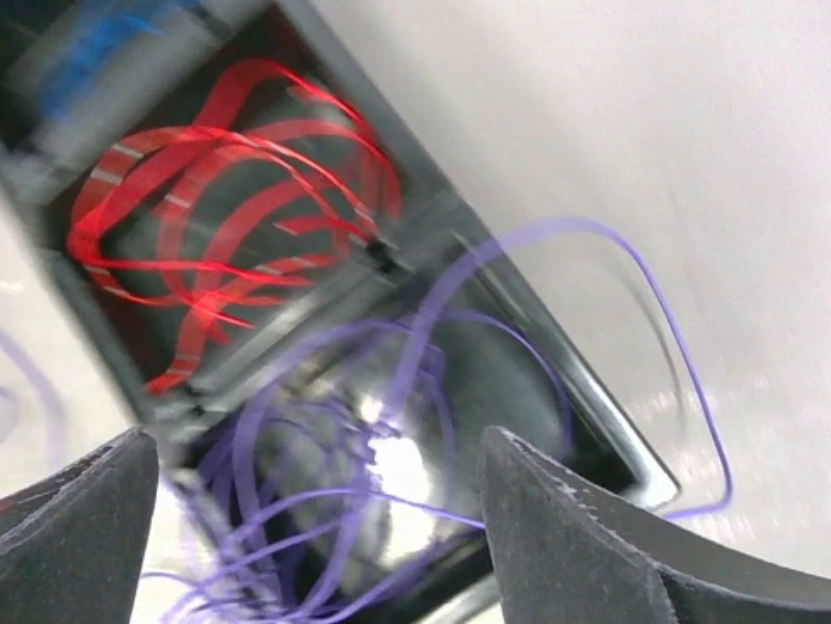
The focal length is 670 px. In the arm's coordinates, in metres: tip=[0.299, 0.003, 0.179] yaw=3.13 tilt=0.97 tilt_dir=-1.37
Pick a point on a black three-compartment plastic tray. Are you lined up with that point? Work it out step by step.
Black three-compartment plastic tray: pixel (607, 437)
Where the gripper would land if lowered straight down: (426, 417)
Gap right in the picture ≈ 0.070 m
Gap up in the picture ≈ -0.003 m
Picture right, in the arm's axes = (cos(yaw), sin(yaw)) = (cos(3.13), sin(3.13)) = (-1.000, 0.012)
Picture up, in the arm's axes = (-sin(yaw), cos(yaw)) = (-0.012, -1.000)
Move = gap right × picture right + gap up × picture up = 0.070 × (-1.000, 0.012) + (-0.003) × (-0.012, -1.000) = (-0.070, 0.004) m
New position = tip + move = (0.299, 0.003) + (-0.070, 0.004) = (0.229, 0.007) m
Distance to move = √((-0.070)² + 0.004²) = 0.070 m
Lined up (within 0.02 m)? 0.070 ≥ 0.02, so no
